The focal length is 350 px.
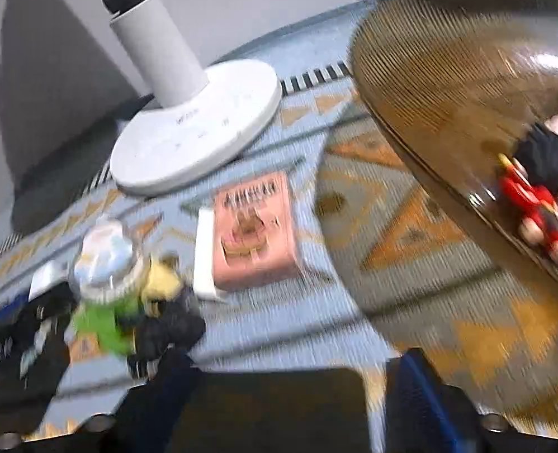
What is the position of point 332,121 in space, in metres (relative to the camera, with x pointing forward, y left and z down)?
(0.221, -0.035, -0.071)

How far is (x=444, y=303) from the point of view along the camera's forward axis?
4.99 inches

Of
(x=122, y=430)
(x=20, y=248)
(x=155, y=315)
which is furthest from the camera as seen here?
(x=20, y=248)

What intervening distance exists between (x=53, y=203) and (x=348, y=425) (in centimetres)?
35.4

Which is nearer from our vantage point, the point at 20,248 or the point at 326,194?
the point at 326,194

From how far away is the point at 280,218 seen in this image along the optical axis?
0.158 m

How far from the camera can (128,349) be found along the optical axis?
149 mm

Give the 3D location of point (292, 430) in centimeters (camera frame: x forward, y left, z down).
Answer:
(11.7, -0.5, 7.9)

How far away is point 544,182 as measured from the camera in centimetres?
11.6

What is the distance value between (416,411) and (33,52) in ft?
1.427

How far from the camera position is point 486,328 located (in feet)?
0.373

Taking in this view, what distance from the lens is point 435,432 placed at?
0.225 feet

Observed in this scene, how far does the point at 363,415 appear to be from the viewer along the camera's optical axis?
0.112 metres

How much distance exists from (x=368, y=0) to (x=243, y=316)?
33.1cm

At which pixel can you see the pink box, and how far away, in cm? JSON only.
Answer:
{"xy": [252, 230], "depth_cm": 15.9}

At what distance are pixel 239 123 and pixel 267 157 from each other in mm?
33

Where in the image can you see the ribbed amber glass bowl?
(434, 91)

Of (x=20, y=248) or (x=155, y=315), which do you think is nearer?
(x=155, y=315)

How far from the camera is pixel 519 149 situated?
12.8 centimetres
